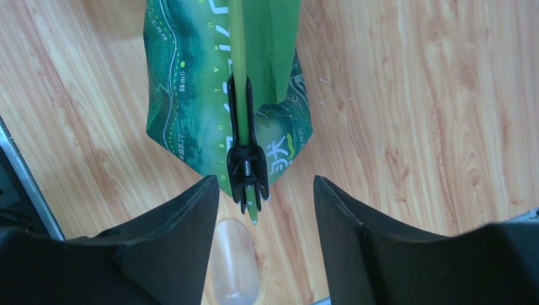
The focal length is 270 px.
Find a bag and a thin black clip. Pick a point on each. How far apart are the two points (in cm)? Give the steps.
Bag: pixel (189, 51), depth ≈ 19.4 cm
Thin black clip: pixel (246, 158), depth ≈ 16.1 cm
Difference in the image plane ≈ 8.7 cm
Depth difference = 19.4 − 16.1 = 3.3 cm
Distance = √(difference in the image plane² + depth difference²) = √(8.7² + 3.3²) = 9.3 cm
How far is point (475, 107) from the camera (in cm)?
39.2
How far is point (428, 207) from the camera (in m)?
0.407
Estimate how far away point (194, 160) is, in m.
0.221
